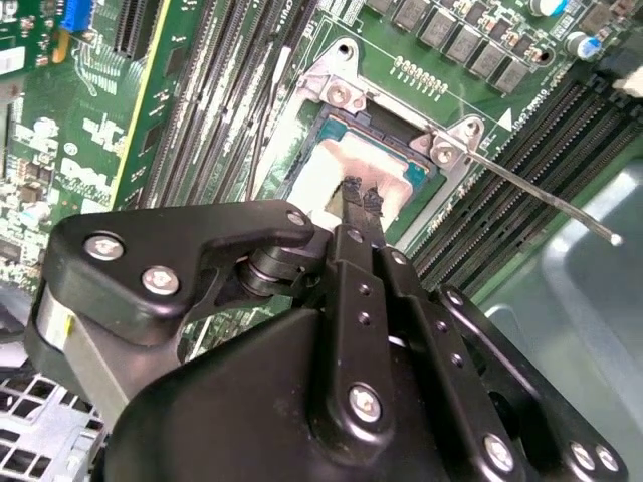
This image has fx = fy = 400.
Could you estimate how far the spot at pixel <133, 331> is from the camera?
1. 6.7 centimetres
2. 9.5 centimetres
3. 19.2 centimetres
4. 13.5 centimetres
1. 6.7 centimetres
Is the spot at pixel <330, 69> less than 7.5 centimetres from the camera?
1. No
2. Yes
1. No
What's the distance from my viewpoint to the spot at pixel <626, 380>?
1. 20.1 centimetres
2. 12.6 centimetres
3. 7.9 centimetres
2. 12.6 centimetres
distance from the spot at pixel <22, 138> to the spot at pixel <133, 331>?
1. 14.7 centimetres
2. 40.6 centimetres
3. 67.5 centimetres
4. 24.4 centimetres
1. 14.7 centimetres
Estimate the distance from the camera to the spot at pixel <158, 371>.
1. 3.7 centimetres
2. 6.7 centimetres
2. 6.7 centimetres
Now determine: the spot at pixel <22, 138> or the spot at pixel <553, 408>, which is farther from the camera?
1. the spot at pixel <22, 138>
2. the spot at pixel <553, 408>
1. the spot at pixel <22, 138>
